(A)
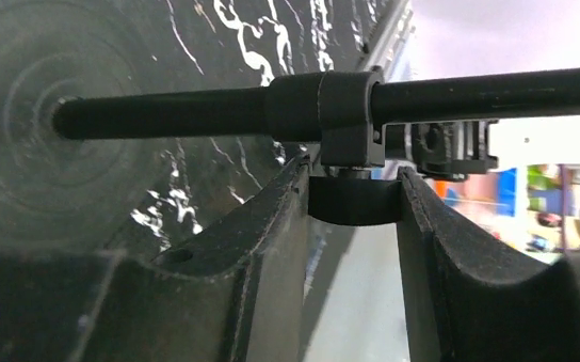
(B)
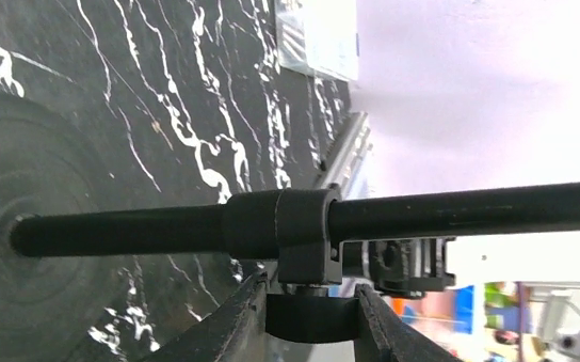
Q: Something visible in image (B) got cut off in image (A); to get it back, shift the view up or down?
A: Up.
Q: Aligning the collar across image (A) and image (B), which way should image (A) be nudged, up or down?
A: Down.
